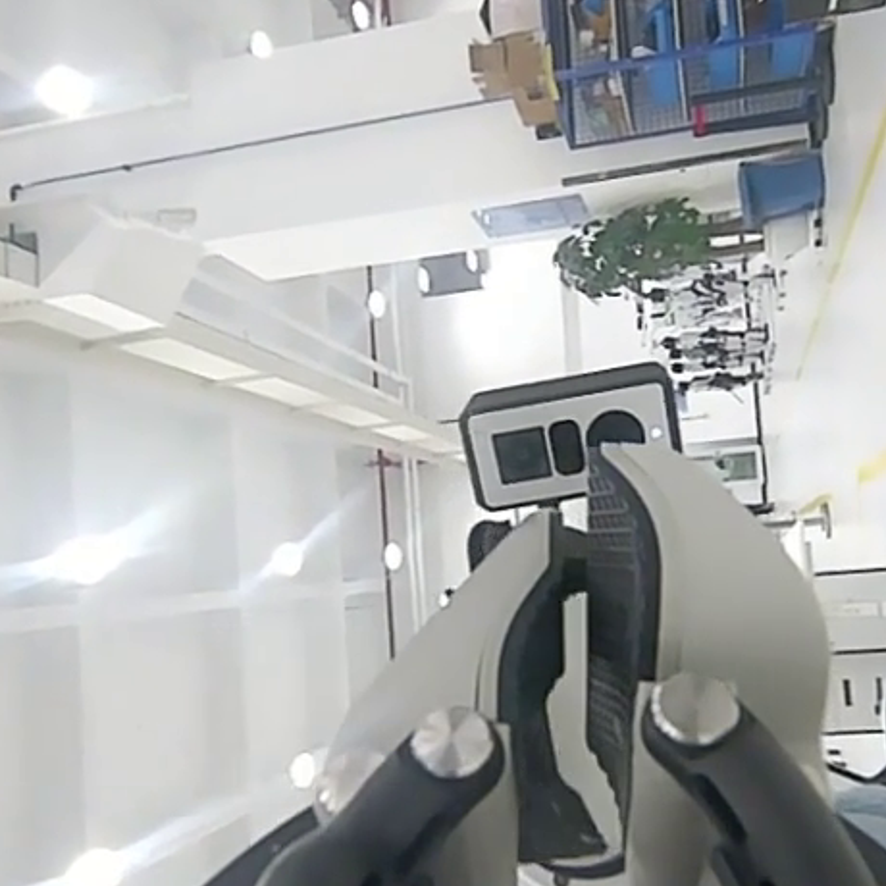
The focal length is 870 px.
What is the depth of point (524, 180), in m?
5.54
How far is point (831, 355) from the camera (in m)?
5.44
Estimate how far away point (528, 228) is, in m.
6.06
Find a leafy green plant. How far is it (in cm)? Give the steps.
Pixel: (646, 241)
Edge pixels: (560, 276), (706, 220)
Apparent span = √((706 - 560)² + (276 - 220)²) = 156 px
Actual span ≈ 114.3 cm
Depth = focal length · actual span / apparent span = 870 · 114.3 / 156 = 637.4 cm
